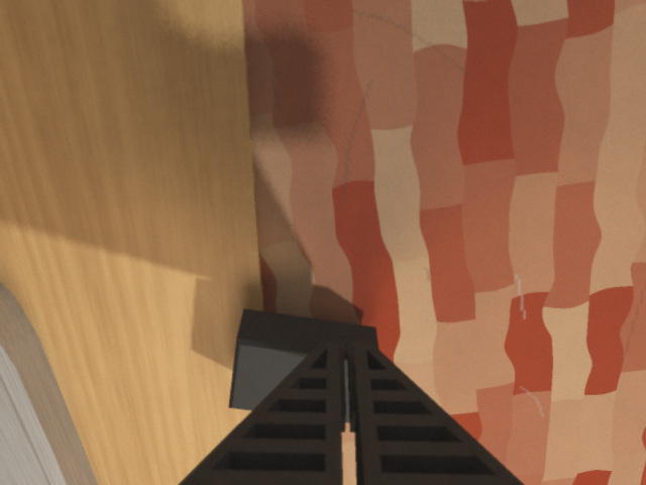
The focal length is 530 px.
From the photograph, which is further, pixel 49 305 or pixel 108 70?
pixel 49 305

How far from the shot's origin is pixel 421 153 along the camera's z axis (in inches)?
4.84

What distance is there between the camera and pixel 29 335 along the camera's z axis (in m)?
0.14

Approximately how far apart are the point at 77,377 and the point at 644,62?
0.16 meters

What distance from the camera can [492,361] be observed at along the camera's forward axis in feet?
0.49

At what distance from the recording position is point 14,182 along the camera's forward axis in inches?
4.87

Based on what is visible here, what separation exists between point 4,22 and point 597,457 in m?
0.20

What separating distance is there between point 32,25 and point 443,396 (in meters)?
0.14

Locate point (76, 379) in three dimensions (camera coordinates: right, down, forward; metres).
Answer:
(-0.070, 0.039, 0.151)

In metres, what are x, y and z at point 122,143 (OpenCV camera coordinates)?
(-0.045, -0.022, 0.119)

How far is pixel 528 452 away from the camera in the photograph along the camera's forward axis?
16.7 cm

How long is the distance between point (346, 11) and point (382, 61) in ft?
0.04

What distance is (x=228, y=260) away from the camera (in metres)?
0.13

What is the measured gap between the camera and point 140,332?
143 millimetres

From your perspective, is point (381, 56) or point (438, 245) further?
point (438, 245)

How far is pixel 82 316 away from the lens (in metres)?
0.14

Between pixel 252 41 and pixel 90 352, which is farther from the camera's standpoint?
pixel 90 352
